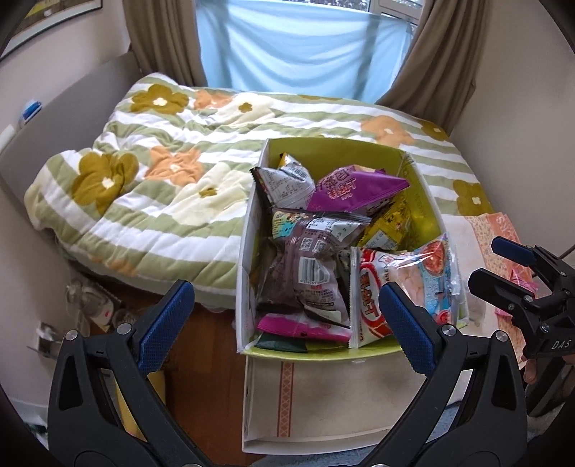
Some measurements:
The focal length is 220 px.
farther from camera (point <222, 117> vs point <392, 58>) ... Point <392, 58>.
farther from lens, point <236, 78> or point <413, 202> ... Point <236, 78>.
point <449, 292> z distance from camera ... 156 mm.
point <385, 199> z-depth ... 225 mm.
